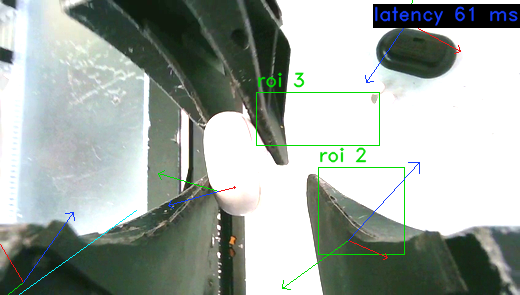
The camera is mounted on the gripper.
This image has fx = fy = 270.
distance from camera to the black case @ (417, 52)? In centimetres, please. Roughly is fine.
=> 24 cm
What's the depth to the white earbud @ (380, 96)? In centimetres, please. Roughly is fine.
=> 26 cm
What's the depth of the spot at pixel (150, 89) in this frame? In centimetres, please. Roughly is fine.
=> 39 cm
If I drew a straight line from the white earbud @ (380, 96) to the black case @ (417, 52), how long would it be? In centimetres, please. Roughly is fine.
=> 5 cm
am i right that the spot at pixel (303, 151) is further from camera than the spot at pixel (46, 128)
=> no
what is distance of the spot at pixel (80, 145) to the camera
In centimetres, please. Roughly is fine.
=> 44 cm
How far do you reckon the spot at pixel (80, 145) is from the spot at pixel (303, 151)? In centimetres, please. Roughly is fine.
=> 38 cm
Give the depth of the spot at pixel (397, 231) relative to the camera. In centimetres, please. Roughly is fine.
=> 7 cm
